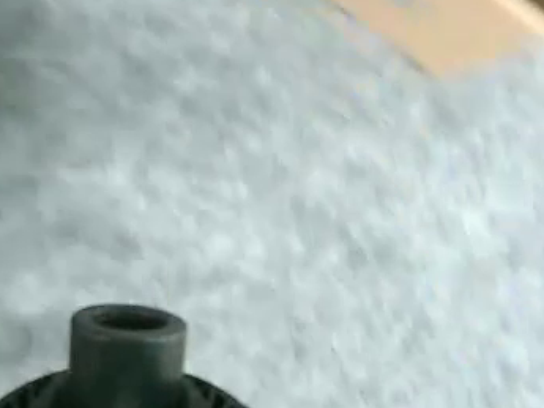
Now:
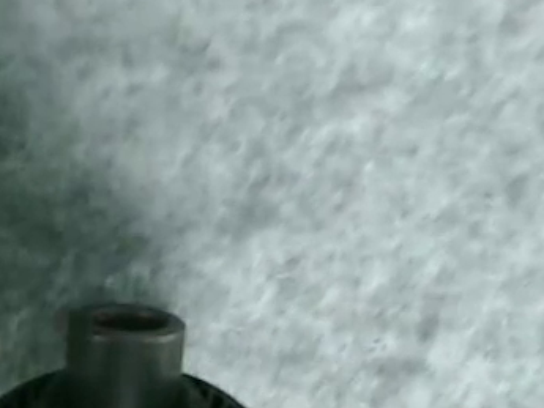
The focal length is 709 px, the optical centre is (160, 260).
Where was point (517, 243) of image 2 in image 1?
[299, 382]
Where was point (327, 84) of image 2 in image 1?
[202, 274]
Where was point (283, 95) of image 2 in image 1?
[176, 276]
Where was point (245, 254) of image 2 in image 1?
hidden
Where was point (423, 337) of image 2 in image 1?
out of view
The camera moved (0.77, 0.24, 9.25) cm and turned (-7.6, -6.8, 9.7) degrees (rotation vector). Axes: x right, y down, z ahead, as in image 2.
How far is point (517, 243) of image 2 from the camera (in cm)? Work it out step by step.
Match in image 1: (299, 382)
Lens distortion: small
With the camera's turn undone = (299, 382) rotated by (7.6, 6.8, -9.7) degrees = (398, 257)
Parallax in x = 398 - 517 = -119 px
Pixels from centre = 398 - 160 = 238 px
Depth = (focal length * move right - pixels from centre * move ahead) / parallax = (709 * 0.77 - 238 * 9.25) / (-119) = (545.93 - 2201.5) / (-119) = -1655.57 / (-119) = 13.9 cm
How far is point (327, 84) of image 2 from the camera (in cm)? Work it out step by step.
Match in image 1: (202, 274)
Lens distortion: small
With the camera's turn undone = (202, 274) rotated by (7.6, 6.8, -9.7) degrees = (281, 165)
Parallax in y = 165 - 84 = 81 px
Pixels from centre = 165 - 260 = -95 px
Depth = (focal length * move down - pixels from centre * move ahead) / parallax = (709 * 0.24 - (-95) * 9.25) / 81 = (170.16 - (-878.75)) / 81 = 1048.91 / 81 = 12.9 cm
